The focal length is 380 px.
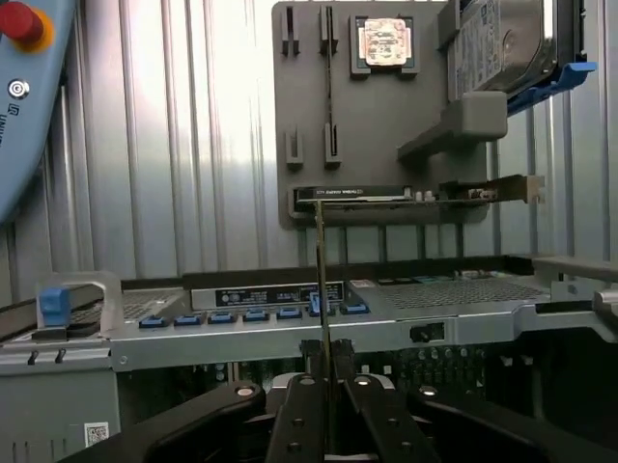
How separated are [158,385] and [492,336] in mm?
225

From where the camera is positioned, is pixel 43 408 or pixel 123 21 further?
pixel 123 21

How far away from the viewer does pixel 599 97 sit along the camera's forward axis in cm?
38.9

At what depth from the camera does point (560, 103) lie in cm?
38.8

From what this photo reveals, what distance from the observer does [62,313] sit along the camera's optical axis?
8.11 inches

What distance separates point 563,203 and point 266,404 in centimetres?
40.7

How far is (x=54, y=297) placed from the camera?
0.204 m

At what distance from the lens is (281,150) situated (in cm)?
36.6

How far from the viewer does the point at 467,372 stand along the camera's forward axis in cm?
36.6

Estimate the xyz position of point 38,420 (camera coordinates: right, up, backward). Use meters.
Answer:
(-0.146, -0.100, -0.204)

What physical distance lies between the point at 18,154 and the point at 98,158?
0.205 ft

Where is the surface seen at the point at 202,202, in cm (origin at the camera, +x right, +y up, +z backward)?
(-10.2, 3.3, -36.8)

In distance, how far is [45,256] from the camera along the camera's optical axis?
0.360 meters

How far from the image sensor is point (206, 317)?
23.6 cm

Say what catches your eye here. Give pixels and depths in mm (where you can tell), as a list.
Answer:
- ram (321, 280)
- red button (21, 23): 299 mm

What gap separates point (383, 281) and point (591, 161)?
25.8cm

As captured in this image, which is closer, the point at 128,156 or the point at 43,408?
the point at 43,408

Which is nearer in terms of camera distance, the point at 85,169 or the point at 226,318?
the point at 226,318
